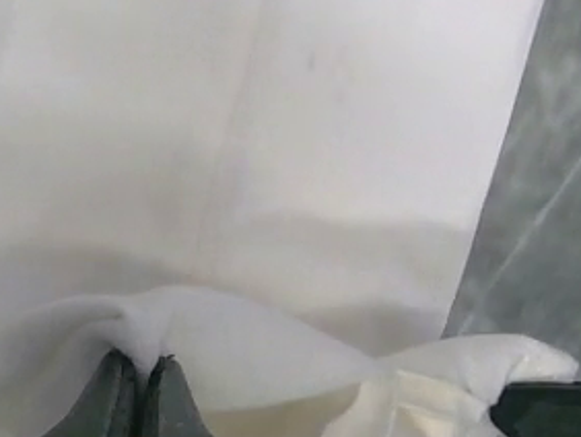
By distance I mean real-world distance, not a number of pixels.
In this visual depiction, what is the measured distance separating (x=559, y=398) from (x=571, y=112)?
15.7 cm

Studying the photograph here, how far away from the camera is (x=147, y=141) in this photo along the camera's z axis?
9.83 inches

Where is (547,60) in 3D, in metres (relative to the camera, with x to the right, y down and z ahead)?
(0.100, -0.062, 0.342)

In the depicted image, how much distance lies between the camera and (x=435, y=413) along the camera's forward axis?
23.4 centimetres

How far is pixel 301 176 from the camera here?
286 mm

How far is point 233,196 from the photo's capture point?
0.895 feet

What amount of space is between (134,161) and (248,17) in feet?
0.191

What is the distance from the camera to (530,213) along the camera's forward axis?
0.361 m

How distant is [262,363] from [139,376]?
0.073 metres

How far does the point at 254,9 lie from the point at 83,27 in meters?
0.058

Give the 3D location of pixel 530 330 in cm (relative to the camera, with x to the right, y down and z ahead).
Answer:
(10.8, 5.2, 38.2)

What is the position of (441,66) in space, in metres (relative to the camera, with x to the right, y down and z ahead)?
(0.054, -0.055, 0.311)

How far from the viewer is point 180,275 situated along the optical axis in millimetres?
268

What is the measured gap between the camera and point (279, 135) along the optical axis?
277 millimetres

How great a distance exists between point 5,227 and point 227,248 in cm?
7.8

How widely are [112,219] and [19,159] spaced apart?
3.6 cm

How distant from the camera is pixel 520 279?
36.8 centimetres

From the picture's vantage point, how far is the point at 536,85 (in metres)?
0.343
